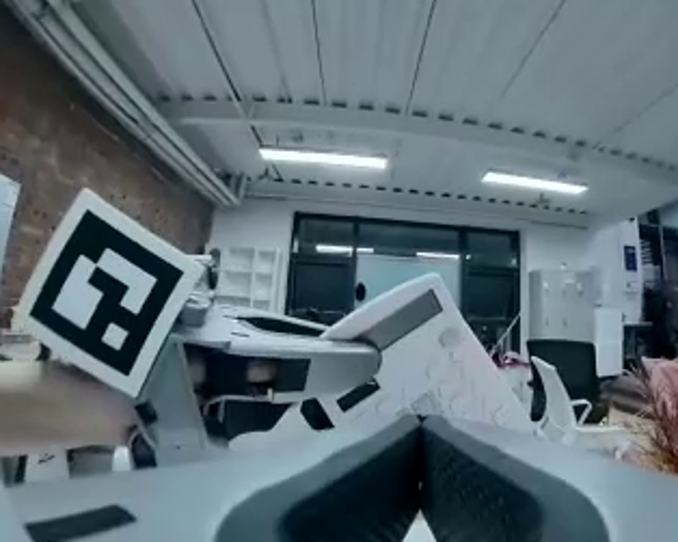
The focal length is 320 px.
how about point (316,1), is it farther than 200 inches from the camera nope
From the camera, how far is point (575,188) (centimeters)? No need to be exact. around 269 centimeters
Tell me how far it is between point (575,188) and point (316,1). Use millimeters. around 2865 millimeters
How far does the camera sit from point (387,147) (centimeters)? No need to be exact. around 329 centimeters
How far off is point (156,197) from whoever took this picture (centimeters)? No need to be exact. around 334 centimeters
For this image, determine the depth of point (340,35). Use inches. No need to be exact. around 75 inches
